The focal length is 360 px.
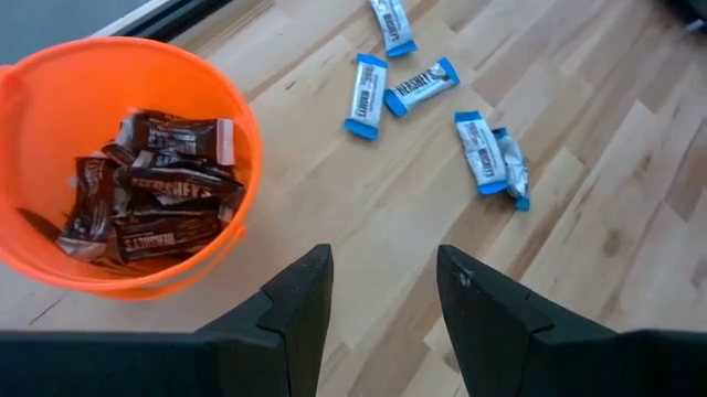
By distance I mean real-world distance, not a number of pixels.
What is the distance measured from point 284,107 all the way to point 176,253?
167 mm

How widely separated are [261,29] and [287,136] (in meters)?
0.121

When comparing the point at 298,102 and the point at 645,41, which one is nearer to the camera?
the point at 298,102

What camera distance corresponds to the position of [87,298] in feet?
0.886

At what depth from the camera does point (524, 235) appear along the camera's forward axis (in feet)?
1.217

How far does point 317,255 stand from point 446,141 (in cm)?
31.2

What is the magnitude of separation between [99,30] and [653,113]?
2.126 feet

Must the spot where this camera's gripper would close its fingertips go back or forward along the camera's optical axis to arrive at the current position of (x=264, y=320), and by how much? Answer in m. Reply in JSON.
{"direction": "back", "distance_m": 0.047}

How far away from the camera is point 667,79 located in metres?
0.486

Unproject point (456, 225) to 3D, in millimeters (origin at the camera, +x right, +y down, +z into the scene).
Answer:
(101, 24, 356)

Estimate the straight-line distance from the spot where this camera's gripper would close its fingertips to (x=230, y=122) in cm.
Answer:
17.7

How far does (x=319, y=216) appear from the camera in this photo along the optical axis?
0.328m

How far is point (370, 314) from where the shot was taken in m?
0.315

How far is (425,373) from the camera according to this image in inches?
12.30

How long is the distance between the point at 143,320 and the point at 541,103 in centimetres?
46.5

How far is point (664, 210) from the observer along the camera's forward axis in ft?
1.392

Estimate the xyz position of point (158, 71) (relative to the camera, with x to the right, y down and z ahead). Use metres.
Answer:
(-0.127, -0.084, 0.228)

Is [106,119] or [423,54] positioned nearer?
[106,119]

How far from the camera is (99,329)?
0.267 meters

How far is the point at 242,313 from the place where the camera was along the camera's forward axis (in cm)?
6.5

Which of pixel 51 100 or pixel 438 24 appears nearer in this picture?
pixel 51 100

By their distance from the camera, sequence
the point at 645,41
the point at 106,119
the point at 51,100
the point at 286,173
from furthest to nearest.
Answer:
the point at 645,41
the point at 286,173
the point at 106,119
the point at 51,100

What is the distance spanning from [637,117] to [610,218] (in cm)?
15.7

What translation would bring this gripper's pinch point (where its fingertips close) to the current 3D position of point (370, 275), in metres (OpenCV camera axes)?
(0.003, 0.048, 0.215)

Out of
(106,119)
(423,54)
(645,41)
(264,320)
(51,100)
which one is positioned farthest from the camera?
(645,41)

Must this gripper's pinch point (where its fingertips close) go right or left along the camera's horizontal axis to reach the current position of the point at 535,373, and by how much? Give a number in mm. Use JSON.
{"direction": "right", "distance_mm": 19}

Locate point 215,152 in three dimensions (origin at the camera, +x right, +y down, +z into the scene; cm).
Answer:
(-9.6, -3.4, 24.5)
